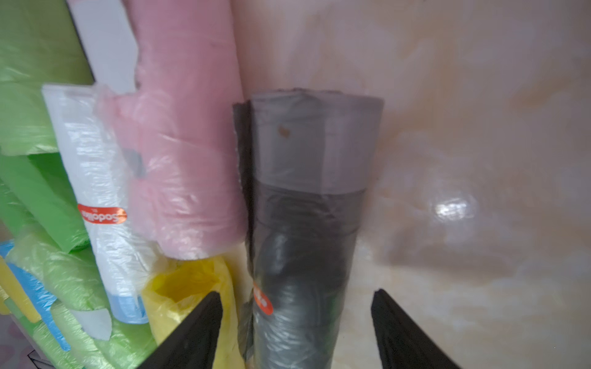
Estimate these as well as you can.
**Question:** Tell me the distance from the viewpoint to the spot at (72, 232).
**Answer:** 5.4 inches.

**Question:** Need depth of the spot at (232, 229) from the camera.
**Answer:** 3.4 inches.

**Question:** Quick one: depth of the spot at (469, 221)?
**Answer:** 3.5 inches.

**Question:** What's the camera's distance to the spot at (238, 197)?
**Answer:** 3.4 inches.

